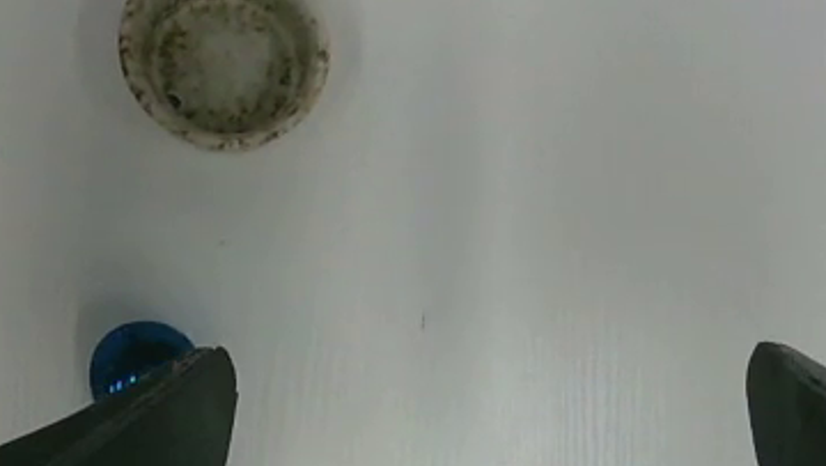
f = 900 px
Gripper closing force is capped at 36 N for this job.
> How far are you from the cup seen at (223, 49)? Measure from the fingertips. Answer in m. Tell me briefly.
Around 0.244 m to the cup seen at (223, 49).
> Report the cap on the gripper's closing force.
36 N
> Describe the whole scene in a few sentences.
A pale, whitish surface is seen from above with a round, speckled, dish-like object near the top left. A shiny blue round object sits at the lower left, partly hidden by a dark gripper finger. Another dark finger shows at the lower right edge, and the rest of the surface is mostly bare.
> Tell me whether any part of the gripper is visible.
Yes, it is.
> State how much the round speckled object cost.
I can't tell its price from the photo.
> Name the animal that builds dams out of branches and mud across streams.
The beaver builds dams out of branches and mud.
